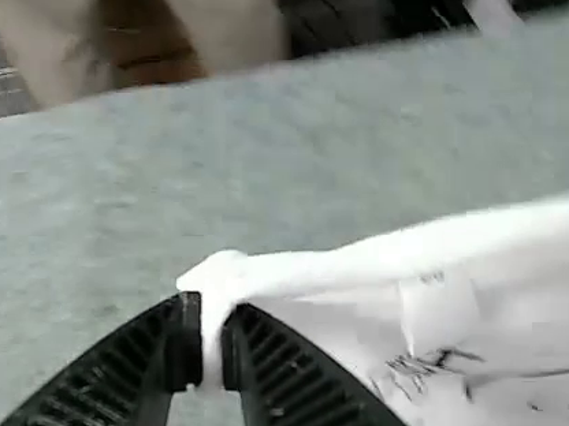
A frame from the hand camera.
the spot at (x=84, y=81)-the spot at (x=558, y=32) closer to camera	The spot at (x=558, y=32).
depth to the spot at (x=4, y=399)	36.0 cm.
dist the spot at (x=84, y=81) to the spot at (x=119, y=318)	57.0 cm.
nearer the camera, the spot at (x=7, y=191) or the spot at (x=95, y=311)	The spot at (x=95, y=311).
